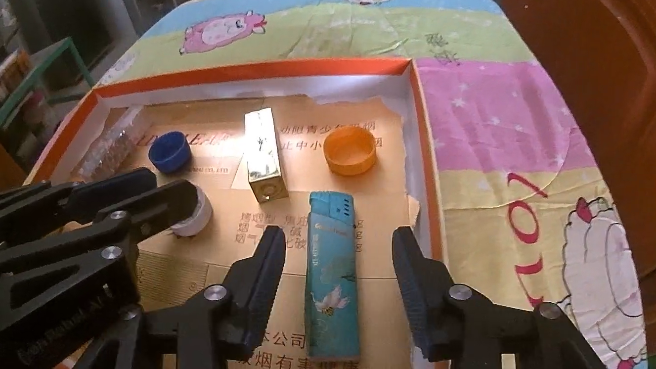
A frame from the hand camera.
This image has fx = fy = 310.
Operator: Horizontally in the photo, is the path from the blue cap located at (169, 154) to the teal lighter to the right or to the left?
Robot: right
Operator: Against the orange cap located at (350, 152), is the teal lighter down or up in the picture?
Robot: down
Operator: Going by the photo, to move the orange cap located at (350, 152) to where the blue cap located at (169, 154) is, would you go right or left?
Robot: left
Operator: i need to know: does the teal lighter go farther from the camera or closer to the camera when it's moved to the blue cap located at (169, 154)?
Robot: farther
Operator: Judging by the image, which way, down or up, should the blue cap located at (169, 154) go to reach the teal lighter?
Robot: down
Operator: Would a 5.8 cm gap between the fingers be too small for the orange cap located at (350, 152)? True or false?
Robot: False.
